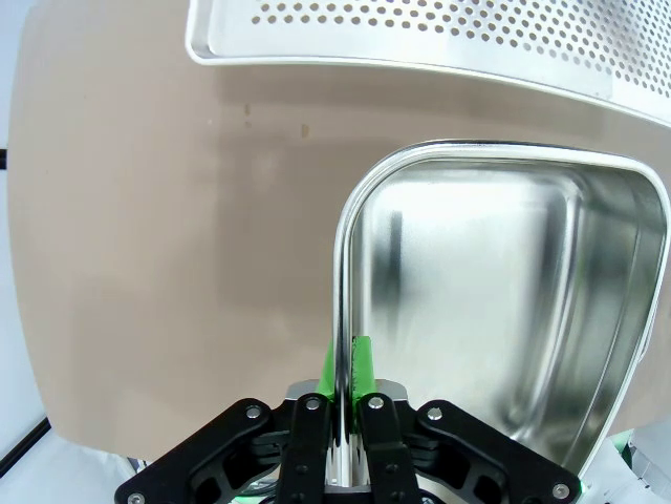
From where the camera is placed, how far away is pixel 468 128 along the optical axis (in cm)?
34.9

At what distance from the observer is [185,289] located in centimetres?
37.1

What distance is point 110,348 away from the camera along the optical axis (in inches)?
15.02

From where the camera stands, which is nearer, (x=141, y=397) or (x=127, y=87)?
(x=127, y=87)

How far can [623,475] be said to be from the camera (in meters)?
0.502

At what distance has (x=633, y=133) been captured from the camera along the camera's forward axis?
1.163 ft

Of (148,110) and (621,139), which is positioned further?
(621,139)

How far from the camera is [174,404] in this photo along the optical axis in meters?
0.397

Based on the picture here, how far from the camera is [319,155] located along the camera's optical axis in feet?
1.149

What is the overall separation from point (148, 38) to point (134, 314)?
297 millimetres

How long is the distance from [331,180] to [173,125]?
16.8 centimetres

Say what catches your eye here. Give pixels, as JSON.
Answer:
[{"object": "container", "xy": [494, 305]}]

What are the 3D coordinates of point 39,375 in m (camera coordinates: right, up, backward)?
(-0.401, -0.160, -0.387)

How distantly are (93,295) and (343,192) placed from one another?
0.299 meters

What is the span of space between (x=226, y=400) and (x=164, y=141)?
287 mm

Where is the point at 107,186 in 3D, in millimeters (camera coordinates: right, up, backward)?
(-239, 74, -346)

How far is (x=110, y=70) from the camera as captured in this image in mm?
321
